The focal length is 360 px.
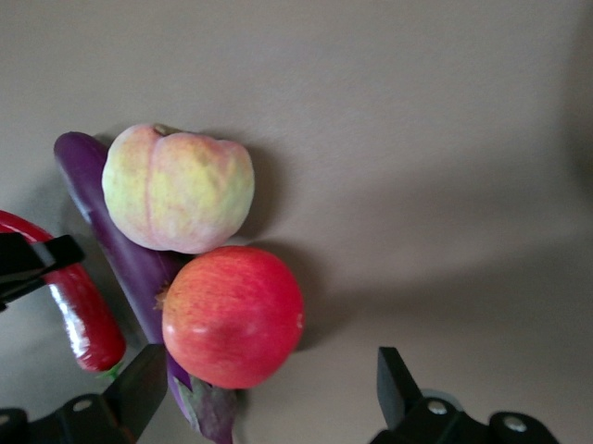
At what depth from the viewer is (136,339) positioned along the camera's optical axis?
0.27m

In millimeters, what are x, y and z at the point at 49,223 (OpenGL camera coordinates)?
(-191, 0, -272)

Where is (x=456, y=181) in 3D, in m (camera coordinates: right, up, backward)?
(0.089, 0.024, -0.201)

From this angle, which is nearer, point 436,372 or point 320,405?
point 436,372

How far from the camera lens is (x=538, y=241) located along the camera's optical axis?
0.639ft

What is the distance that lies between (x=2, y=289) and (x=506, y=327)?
0.983 ft

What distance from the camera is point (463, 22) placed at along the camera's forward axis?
7.44 inches

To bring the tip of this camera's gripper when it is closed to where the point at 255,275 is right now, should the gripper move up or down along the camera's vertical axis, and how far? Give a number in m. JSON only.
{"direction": "up", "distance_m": 0.033}

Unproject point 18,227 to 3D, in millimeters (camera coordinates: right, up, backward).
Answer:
(-188, -2, -237)

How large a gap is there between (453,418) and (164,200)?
145 millimetres

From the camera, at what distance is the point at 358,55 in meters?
0.20

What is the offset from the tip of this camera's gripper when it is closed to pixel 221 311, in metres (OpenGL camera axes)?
(-0.027, 0.017, -0.011)

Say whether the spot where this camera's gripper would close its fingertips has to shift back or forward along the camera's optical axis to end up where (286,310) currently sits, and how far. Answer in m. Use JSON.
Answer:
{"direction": "forward", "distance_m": 0.023}

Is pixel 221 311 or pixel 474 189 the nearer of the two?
pixel 221 311

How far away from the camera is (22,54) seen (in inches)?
10.08

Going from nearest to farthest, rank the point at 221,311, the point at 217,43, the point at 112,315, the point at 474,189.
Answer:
the point at 221,311
the point at 474,189
the point at 217,43
the point at 112,315

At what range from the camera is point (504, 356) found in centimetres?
20.7

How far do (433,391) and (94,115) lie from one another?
0.29 metres

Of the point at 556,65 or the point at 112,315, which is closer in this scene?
the point at 556,65

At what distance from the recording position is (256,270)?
0.19 meters

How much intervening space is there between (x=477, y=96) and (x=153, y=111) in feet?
0.66

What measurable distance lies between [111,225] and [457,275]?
0.682ft

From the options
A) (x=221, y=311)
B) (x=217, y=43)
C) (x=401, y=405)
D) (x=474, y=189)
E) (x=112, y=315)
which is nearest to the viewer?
(x=401, y=405)

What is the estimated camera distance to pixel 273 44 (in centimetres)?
21.5

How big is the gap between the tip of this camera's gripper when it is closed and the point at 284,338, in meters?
0.02

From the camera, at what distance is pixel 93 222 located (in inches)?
8.70

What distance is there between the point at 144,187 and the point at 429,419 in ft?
0.50
